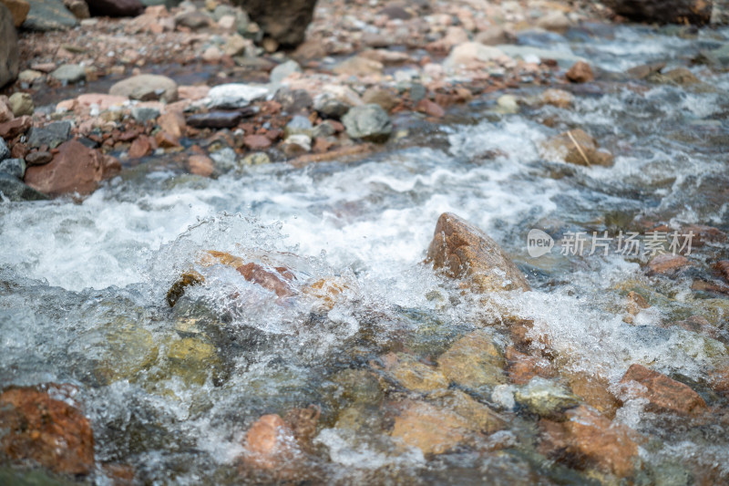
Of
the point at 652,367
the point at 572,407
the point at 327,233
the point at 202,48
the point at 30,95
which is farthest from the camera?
the point at 202,48

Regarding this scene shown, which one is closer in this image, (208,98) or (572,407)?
(572,407)

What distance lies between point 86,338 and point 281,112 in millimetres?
3529

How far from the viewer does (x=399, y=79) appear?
6465 millimetres

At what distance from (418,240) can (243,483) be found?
224 cm

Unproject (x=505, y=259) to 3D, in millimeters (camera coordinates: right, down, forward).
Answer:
(822, 96, 3145)

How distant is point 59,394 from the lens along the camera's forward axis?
6.37 feet

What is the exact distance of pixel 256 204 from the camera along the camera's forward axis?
420 cm

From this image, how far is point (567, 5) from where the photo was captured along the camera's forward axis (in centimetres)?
1015

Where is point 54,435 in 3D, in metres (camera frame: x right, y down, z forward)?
(-1.02, 0.63, 1.78)

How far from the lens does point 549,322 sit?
2.75m

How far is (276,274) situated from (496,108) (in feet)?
13.4

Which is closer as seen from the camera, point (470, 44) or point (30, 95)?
point (30, 95)

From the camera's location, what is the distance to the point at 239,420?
207 centimetres

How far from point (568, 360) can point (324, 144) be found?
3219mm

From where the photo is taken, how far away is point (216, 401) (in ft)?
7.11

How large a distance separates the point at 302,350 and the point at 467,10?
828 cm

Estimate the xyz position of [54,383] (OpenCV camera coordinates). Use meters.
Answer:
(-1.14, 0.52, 1.98)

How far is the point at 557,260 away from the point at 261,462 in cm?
241

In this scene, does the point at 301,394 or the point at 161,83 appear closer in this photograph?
the point at 301,394

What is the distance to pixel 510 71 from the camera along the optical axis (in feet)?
23.0

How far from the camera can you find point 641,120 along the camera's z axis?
5730 mm

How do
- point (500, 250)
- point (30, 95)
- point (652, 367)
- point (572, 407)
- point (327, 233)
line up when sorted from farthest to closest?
point (30, 95), point (327, 233), point (500, 250), point (652, 367), point (572, 407)
